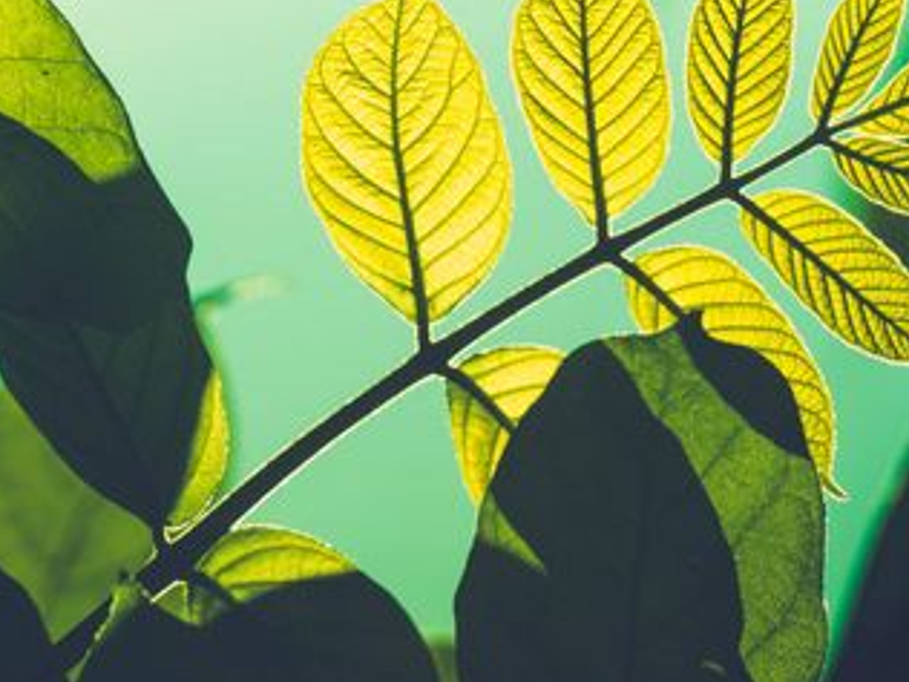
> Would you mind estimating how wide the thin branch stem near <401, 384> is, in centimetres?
roughly 0.3 cm
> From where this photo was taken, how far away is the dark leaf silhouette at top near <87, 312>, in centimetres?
34.0 cm or so.
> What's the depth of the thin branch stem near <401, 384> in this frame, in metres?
I'd say 0.351 m.
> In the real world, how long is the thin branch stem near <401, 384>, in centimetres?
That's around 12.8 cm.
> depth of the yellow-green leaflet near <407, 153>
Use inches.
14.2 in, roughly.
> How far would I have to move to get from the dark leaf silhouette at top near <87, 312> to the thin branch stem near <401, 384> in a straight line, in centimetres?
That's roughly 4.4 cm.
